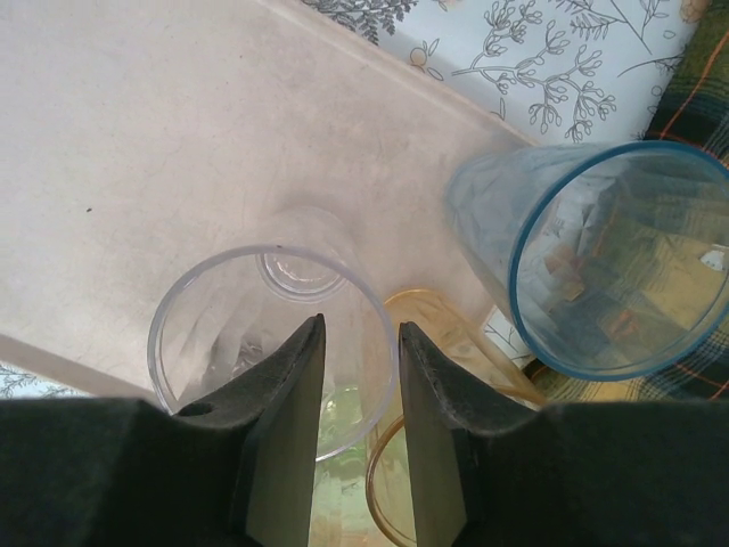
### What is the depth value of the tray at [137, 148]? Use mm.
255mm

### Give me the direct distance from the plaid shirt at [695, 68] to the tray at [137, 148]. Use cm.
31.7cm

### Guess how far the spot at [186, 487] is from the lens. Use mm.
44mm

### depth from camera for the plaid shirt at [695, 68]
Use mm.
246mm

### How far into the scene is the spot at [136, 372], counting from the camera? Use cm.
29.8cm

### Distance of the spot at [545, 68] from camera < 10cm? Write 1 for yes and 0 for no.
0

